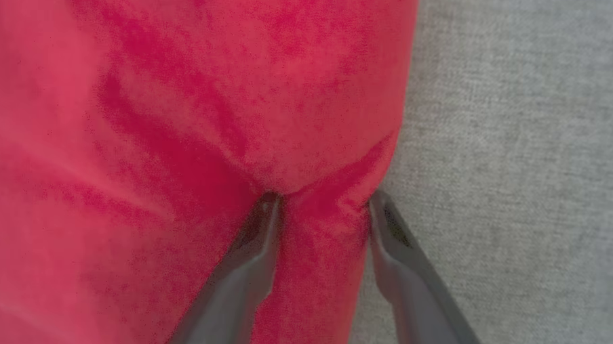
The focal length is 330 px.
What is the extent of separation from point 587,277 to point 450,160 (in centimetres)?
5.4

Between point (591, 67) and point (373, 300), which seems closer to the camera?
point (591, 67)

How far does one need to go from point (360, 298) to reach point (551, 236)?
0.059 meters

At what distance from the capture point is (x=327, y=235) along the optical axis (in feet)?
0.330

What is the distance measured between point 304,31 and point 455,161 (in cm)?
5.6

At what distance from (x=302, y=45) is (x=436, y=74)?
0.038m

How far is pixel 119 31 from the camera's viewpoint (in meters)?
0.107

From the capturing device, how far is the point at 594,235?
8.6 centimetres

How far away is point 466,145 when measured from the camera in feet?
0.299

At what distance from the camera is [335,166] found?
0.339ft

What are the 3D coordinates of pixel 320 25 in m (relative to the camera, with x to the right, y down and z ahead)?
(0.004, -0.041, 0.096)

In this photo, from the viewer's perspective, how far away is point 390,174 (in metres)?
0.098

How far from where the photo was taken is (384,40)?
9.3 centimetres

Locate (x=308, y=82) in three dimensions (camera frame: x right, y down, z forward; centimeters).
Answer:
(0.1, -2.6, 9.8)

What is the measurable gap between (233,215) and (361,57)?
0.062m

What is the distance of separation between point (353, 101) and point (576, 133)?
6.1cm

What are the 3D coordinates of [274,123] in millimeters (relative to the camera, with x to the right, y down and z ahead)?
(-9, -14, 102)

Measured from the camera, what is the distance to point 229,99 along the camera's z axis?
105 mm

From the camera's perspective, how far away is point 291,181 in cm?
10.7
